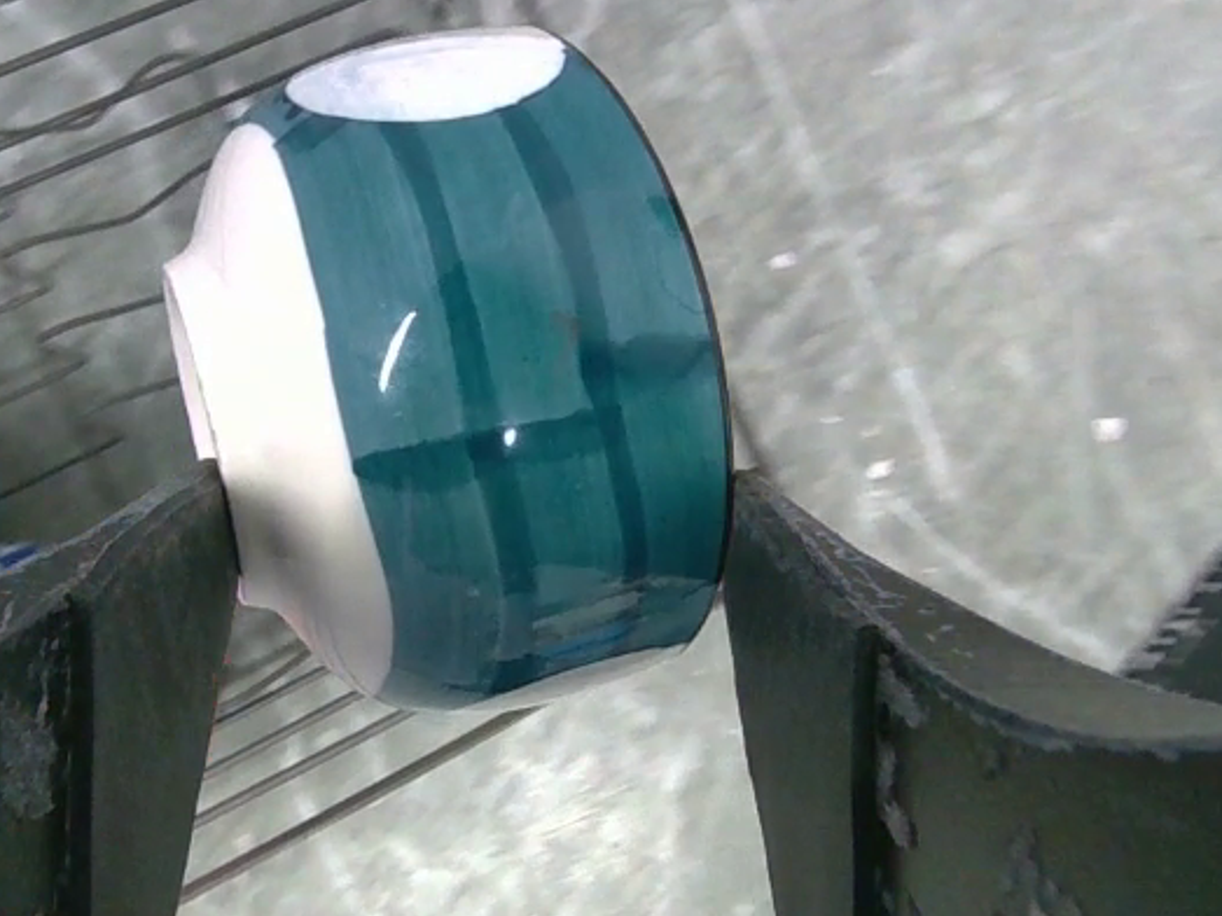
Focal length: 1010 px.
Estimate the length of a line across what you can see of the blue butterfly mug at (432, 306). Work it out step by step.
Physical size ≈ 9.5 cm
Opposite edges: (359, 53), (546, 697)
Apparent size = √((546 - 359)² + (697 - 53)²) = 671 px
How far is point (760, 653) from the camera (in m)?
0.12
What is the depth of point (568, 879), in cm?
38.4
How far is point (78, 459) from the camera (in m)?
0.38
